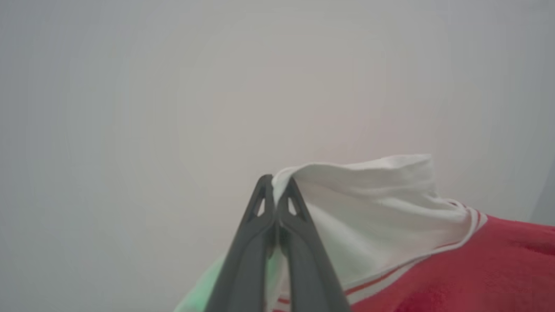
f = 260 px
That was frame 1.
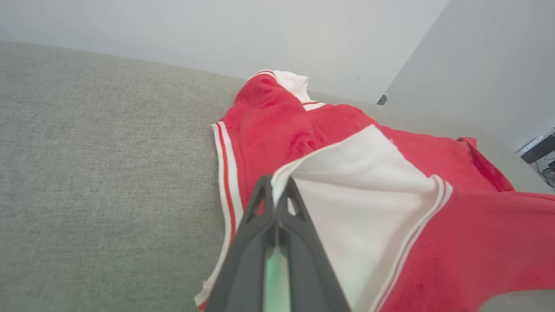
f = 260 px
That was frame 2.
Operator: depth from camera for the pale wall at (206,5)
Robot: About 16.7 in
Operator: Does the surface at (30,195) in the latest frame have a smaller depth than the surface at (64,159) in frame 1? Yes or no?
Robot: Yes
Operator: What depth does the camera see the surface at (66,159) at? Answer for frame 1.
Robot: About 12.5 in
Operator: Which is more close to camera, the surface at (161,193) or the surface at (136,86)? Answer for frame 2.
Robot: The surface at (161,193)
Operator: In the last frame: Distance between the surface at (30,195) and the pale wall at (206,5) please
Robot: About 15.5 in
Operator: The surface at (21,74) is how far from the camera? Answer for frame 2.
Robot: About 9.0 in
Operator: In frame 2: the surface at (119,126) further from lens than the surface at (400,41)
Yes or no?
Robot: No
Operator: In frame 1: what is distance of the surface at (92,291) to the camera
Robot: About 12.1 in
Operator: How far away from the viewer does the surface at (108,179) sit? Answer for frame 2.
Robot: About 7.2 in
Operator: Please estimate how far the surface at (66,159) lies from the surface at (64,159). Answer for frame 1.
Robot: About 0.1 in
